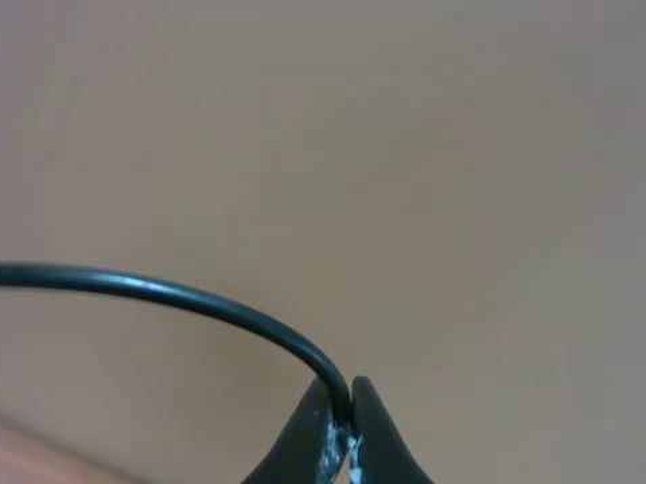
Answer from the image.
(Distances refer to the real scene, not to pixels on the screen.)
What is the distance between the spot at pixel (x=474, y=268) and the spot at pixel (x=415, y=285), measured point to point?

4.1 centimeters

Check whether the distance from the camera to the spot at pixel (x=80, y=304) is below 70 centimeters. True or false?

true

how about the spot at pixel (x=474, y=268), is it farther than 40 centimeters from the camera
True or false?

false

